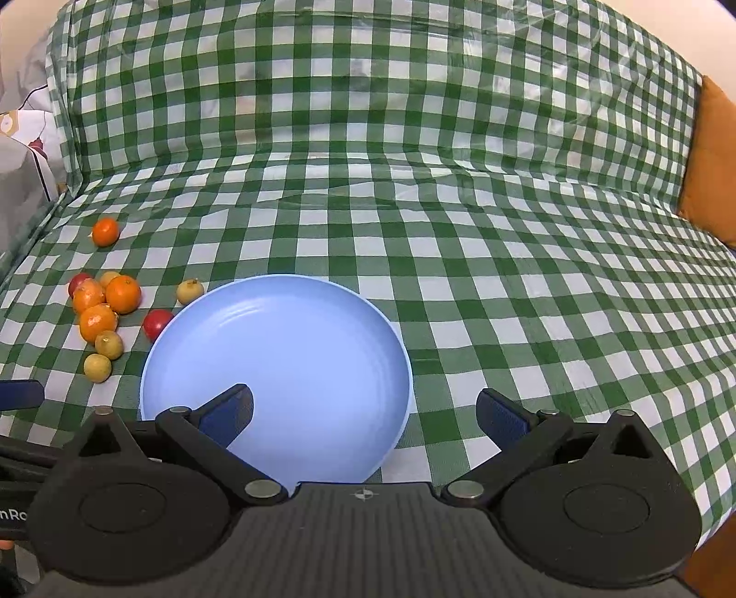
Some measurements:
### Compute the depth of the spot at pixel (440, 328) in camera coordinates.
About 31 centimeters.

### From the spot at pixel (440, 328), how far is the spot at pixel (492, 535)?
27 centimeters

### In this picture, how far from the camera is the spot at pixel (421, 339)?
Looks like 30 centimeters.

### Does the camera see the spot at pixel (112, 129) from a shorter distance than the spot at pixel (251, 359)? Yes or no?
No

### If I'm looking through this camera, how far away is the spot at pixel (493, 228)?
I'd estimate 42 centimeters.

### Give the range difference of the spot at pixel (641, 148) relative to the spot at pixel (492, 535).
Roughly 48 centimeters farther from the camera.

